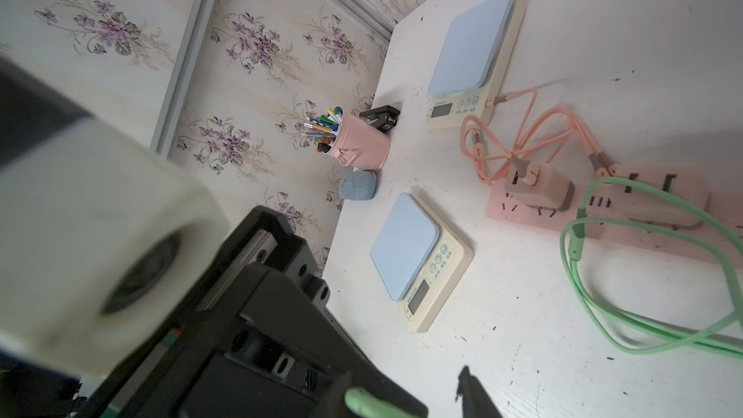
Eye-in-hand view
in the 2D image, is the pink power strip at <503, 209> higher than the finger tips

Yep.

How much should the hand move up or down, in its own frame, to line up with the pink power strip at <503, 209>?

It's 3 cm down.

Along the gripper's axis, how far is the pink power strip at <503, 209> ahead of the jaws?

Still 22 cm.

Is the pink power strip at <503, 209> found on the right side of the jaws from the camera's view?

Yep.

